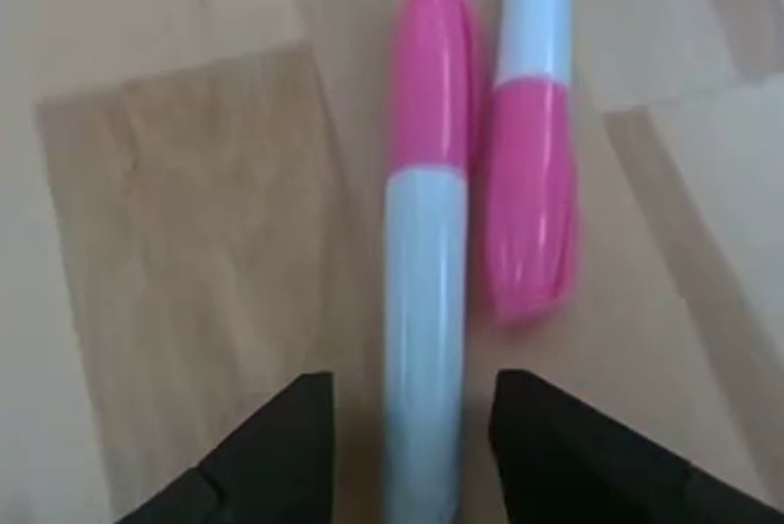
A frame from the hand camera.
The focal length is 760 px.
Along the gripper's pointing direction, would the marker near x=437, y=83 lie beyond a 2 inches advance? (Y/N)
N
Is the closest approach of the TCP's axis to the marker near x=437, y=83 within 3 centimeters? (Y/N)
N
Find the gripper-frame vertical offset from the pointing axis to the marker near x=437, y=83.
1.7 inches up
